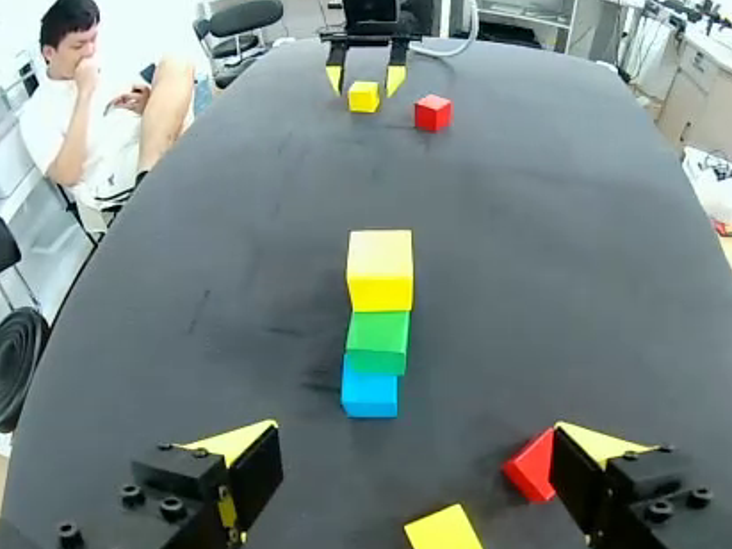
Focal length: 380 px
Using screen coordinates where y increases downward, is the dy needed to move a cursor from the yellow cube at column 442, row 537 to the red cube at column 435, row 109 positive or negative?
negative
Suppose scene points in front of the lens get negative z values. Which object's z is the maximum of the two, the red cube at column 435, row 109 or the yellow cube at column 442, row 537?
the yellow cube
